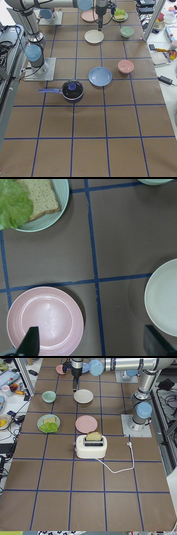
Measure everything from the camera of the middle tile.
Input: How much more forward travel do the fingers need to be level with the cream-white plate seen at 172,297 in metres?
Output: Approx. 0.287 m
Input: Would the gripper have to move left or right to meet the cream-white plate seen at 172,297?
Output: Right
